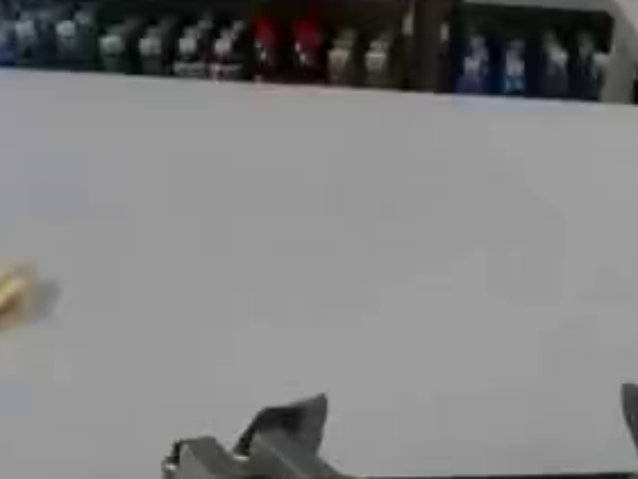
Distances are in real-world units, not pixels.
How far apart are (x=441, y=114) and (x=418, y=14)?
2.424ft

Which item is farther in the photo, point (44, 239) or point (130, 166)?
point (130, 166)

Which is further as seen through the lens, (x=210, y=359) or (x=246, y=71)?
(x=246, y=71)

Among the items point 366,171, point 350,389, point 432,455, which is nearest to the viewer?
point 432,455

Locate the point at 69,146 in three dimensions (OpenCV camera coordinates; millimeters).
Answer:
(-179, -68, 597)

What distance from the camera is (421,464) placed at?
1.051ft

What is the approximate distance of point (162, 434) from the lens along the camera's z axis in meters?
0.345

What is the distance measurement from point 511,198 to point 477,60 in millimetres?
974

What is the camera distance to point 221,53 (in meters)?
1.480

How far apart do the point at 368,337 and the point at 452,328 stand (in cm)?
4.5

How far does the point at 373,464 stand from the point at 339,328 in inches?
3.70

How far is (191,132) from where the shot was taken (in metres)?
0.615

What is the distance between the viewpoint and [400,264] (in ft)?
1.476

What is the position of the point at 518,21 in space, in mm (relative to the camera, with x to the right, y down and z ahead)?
(414, -453, 1519)

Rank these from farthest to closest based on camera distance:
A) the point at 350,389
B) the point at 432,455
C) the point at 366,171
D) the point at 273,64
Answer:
the point at 273,64
the point at 366,171
the point at 350,389
the point at 432,455

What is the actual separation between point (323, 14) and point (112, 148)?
104.8 centimetres

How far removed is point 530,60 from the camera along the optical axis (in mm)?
1440

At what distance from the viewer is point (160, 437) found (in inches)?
13.53

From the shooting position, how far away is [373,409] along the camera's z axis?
349mm

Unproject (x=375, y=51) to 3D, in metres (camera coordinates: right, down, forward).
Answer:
(0.114, -0.367, 1.479)

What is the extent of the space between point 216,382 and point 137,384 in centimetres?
3.6

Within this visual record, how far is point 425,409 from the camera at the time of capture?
13.65 inches

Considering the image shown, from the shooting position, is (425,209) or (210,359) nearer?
(210,359)
